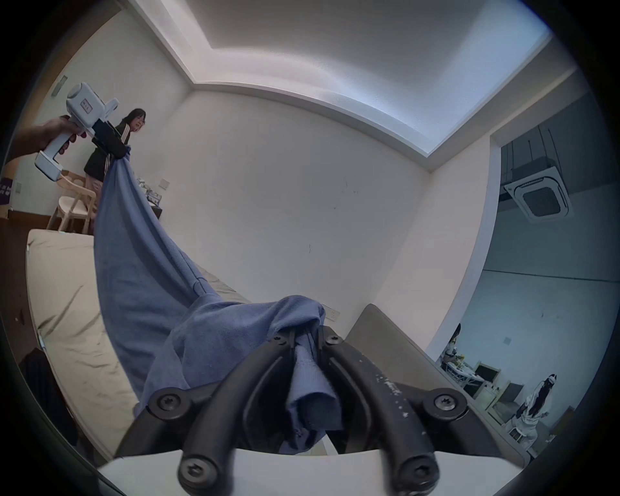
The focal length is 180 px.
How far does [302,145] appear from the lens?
1.498 meters

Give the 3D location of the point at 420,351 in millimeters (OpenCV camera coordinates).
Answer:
(448, 418, 577)

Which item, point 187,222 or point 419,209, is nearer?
point 419,209

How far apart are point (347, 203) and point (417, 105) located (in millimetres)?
1392

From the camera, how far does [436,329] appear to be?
61.5cm

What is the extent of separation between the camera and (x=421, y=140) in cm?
132.0

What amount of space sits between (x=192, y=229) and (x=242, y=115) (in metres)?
1.307

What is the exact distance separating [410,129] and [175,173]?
97.53 inches

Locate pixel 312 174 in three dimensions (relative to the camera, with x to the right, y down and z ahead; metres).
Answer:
(0.022, -0.637, 1.487)

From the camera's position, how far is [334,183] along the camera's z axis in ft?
4.847

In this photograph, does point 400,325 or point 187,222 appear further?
point 187,222

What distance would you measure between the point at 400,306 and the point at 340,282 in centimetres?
54.7

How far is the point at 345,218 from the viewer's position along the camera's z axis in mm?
1467

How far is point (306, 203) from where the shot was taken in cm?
148.2

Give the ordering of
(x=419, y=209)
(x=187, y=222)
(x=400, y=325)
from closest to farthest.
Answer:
(x=400, y=325)
(x=419, y=209)
(x=187, y=222)

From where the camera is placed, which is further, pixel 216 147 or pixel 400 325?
pixel 216 147

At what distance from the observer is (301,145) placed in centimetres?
149.8

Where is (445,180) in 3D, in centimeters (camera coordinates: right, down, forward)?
(106.2, -53.9, 112.2)

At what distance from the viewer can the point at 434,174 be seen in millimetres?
1367

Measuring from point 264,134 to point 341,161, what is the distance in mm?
784

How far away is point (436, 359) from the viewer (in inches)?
23.72

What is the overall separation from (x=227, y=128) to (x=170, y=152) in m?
0.806

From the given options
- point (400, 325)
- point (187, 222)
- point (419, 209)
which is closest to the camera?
point (400, 325)
